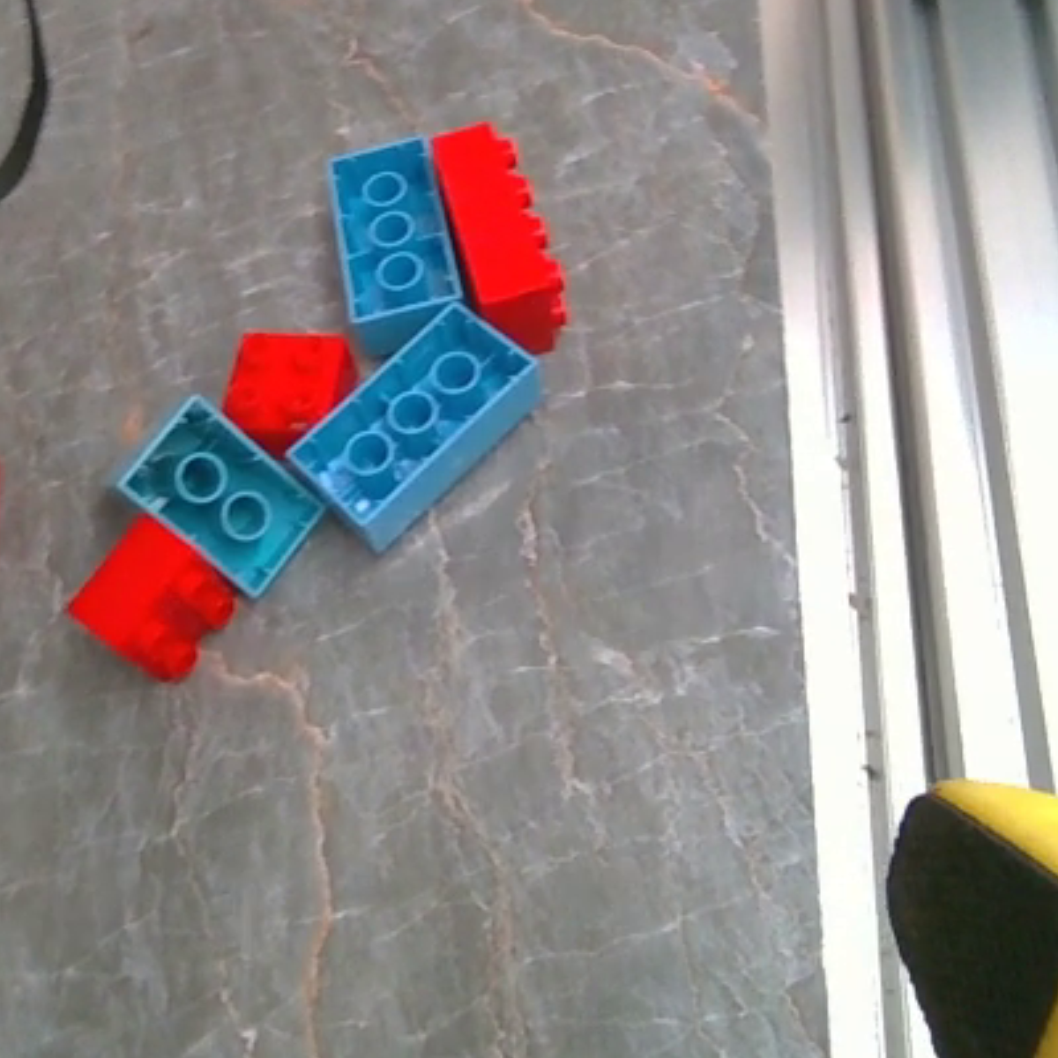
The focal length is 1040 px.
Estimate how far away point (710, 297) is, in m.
0.299
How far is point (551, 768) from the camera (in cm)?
24.8
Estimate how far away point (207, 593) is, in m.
0.266
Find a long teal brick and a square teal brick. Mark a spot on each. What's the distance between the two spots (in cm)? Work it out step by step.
Long teal brick: pixel (419, 429), depth ≈ 27.2 cm
Square teal brick: pixel (218, 493), depth ≈ 27.7 cm
Difference in the image plane ≈ 5.6 cm
Depth difference = 27.7 − 27.2 = 0.5 cm
Distance = √(difference in the image plane² + depth difference²) = √(5.6² + 0.5²) = 5.6 cm
